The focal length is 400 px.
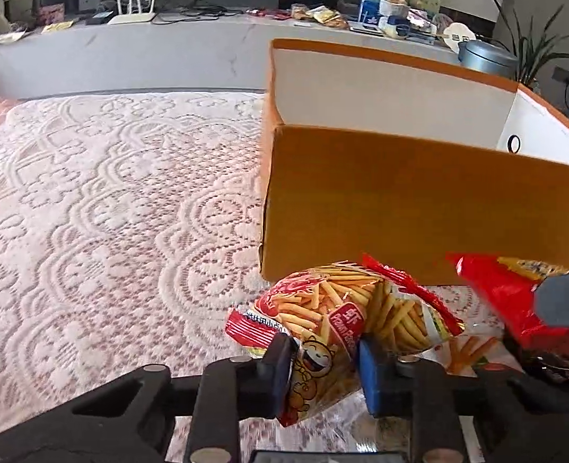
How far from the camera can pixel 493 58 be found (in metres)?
1.359

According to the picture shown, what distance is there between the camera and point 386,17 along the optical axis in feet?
5.123

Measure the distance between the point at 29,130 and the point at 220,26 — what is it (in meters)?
1.255

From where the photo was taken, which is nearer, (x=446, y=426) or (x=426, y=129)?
(x=446, y=426)

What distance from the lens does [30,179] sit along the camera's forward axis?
1.116 feet

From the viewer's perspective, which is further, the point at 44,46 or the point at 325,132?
the point at 44,46

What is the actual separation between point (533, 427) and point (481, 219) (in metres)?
0.202

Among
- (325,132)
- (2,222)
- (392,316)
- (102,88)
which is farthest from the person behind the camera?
(102,88)

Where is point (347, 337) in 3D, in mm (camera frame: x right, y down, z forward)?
(21, 36, 128)

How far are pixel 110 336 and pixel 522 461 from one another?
22.8 centimetres

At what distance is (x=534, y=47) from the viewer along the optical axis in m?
1.640

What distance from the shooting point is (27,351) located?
20.3cm

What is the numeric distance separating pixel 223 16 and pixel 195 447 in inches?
70.38

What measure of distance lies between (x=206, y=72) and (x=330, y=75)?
1.374 meters

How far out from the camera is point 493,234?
245 millimetres

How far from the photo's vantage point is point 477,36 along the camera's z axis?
5.365 feet

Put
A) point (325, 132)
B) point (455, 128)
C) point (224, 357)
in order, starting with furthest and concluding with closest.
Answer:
point (455, 128) > point (224, 357) > point (325, 132)

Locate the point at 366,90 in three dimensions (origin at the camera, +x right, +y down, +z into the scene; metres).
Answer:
(0.082, -0.147, 0.386)

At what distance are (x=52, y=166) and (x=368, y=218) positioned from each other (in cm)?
32.7

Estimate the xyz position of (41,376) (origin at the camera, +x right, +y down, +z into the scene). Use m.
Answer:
(-0.148, 0.083, 0.193)

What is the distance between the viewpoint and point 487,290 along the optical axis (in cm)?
15.5

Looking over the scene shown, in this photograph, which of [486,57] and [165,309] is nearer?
[165,309]

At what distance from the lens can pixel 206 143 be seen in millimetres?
411
